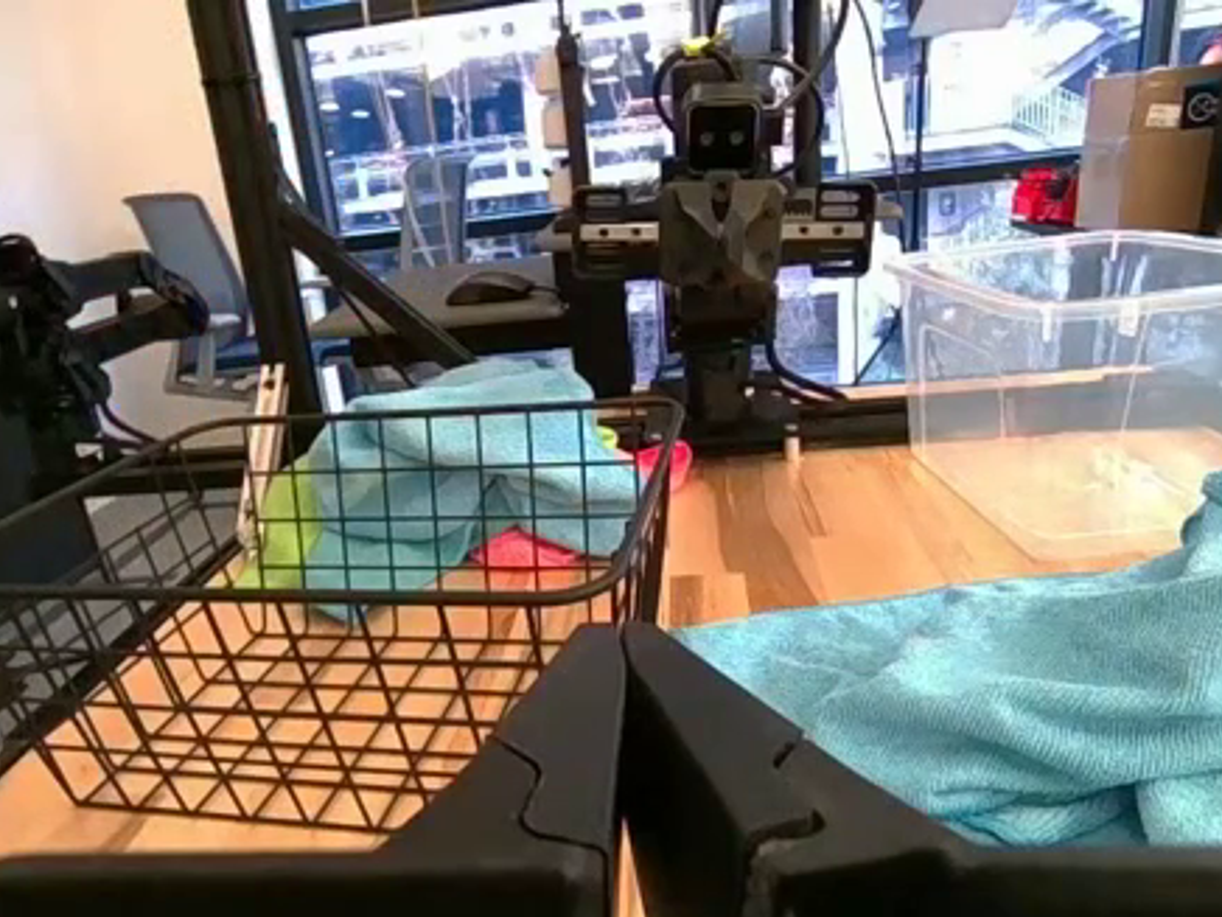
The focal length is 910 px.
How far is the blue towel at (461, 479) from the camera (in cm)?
60.3
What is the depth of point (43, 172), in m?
3.200
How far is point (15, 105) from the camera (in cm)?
307.9
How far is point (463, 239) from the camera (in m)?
3.399
